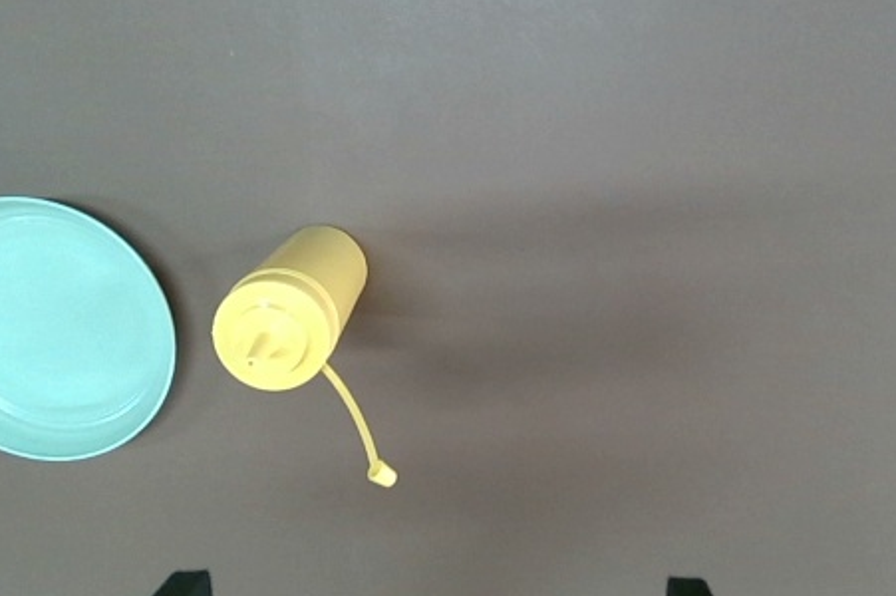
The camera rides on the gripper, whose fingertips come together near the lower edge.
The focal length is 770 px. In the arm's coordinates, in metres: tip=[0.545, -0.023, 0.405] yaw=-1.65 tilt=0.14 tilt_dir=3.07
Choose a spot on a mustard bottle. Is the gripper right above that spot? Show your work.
Mustard bottle: at (289, 310)
Spot straight below the gripper: (475, 252)
Error right in the picture: about -0.094 m
Error up in the picture: about 0.001 m
Picture right, in the arm's axes = (cos(yaw), sin(yaw)) = (cos(-1.65), sin(-1.65)) = (-0.079, -0.997)
Picture up, in the arm's axes = (-sin(yaw), cos(yaw)) = (0.997, -0.079)
Move = error right * picture right + error up * picture up = -0.094 * (-0.079, -0.997) + 0.001 * (0.997, -0.079) = (0.008, 0.094) m
New position = tip + move = (0.545, -0.023) + (0.008, 0.094) = (0.553, 0.071) m
Length of the move = sqrt(0.008^2 + 0.094^2) = 0.094 m
Lined up (within 0.02 m)? 0.094 >= 0.02, so no
